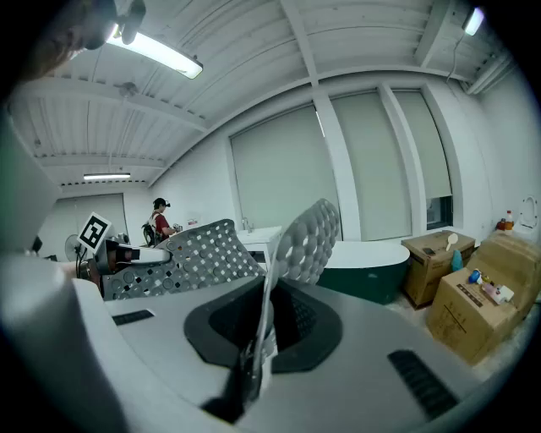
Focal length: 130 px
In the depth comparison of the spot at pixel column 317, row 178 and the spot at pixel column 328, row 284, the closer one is the spot at pixel column 328, row 284.
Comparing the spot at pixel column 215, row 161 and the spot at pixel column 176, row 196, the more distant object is the spot at pixel column 176, row 196.
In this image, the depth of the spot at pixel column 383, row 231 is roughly 1.36 meters.
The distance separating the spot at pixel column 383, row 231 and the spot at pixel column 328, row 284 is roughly 1.16 meters.
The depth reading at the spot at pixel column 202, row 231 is 0.29 meters.
